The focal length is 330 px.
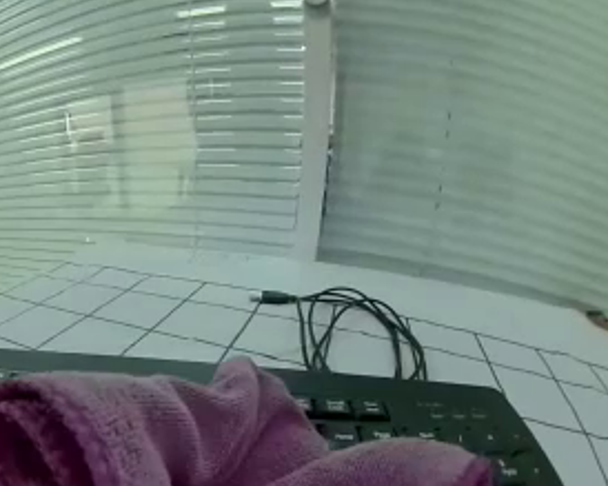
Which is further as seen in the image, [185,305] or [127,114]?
[127,114]

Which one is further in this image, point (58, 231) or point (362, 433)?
point (58, 231)

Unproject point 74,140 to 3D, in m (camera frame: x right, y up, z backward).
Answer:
(-0.357, 0.196, -0.481)

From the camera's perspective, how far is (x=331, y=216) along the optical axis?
0.508 meters

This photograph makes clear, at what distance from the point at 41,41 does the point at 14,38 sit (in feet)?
0.219

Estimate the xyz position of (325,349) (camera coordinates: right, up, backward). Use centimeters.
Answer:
(1.9, -7.9, -26.1)

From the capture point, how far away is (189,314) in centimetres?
28.2

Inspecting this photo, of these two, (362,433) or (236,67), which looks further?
(236,67)

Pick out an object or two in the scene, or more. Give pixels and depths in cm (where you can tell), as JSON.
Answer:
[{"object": "gridded mat", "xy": [98, 298], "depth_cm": 28.5}, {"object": "coiled black cable", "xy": [353, 331]}]

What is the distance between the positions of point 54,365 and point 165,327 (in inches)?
4.47

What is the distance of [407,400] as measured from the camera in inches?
7.09

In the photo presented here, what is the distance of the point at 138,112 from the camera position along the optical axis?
1.550 ft

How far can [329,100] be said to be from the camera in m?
0.448

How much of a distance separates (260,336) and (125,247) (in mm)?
307

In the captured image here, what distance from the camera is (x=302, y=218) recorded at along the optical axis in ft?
1.594

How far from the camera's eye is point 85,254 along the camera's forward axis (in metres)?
0.419

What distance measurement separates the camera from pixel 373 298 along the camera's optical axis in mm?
378

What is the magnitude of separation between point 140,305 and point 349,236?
1.042 ft
